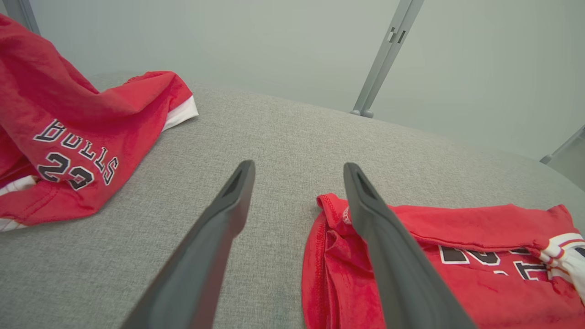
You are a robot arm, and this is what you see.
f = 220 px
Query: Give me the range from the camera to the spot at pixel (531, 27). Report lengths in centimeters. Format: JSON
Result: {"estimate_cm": 60.4}
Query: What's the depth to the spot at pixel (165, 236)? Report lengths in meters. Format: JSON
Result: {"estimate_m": 0.172}
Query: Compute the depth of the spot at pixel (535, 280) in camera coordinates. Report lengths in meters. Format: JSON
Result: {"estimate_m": 0.206}
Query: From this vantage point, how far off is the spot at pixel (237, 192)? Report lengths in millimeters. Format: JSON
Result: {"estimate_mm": 84}
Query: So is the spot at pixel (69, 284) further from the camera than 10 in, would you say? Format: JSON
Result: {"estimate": false}
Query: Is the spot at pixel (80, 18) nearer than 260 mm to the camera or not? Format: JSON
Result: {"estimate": false}
